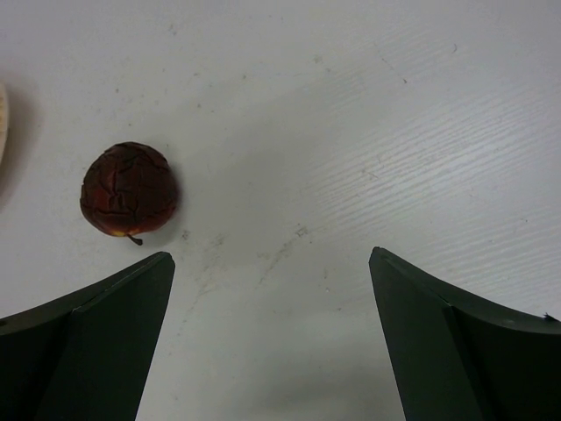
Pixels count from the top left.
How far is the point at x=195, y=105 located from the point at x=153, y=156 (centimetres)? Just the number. 6.4
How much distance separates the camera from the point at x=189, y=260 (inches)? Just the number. 10.7
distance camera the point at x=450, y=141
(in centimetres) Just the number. 22.1
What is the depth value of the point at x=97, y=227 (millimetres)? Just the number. 243
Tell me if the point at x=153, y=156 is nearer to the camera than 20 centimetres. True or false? False.
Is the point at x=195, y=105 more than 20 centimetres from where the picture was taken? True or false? True.
